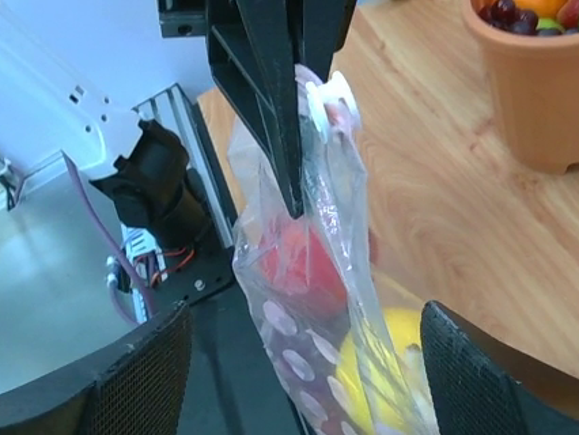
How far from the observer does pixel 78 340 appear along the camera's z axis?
594 millimetres

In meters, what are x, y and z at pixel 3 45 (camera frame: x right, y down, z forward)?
(-0.218, -0.131, 0.413)

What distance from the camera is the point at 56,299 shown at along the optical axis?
2.124ft

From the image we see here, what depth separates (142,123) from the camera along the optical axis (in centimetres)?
50.6

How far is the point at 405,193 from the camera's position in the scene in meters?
0.540

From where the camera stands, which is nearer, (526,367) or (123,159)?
(526,367)

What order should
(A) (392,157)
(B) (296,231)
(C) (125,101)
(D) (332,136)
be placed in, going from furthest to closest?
(C) (125,101)
(A) (392,157)
(B) (296,231)
(D) (332,136)

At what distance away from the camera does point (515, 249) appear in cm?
45.6

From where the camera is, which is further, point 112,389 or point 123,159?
point 123,159

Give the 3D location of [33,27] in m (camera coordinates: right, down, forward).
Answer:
(-0.336, -0.249, 0.712)

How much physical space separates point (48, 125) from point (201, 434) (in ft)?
0.983

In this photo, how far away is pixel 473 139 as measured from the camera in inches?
21.51

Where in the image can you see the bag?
[337, 326]

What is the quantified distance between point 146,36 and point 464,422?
76.6 centimetres

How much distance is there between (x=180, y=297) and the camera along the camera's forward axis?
0.564m

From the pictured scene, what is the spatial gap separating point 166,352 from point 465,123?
0.512 metres

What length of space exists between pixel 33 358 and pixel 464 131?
0.544 m

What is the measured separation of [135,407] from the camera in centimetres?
10.0
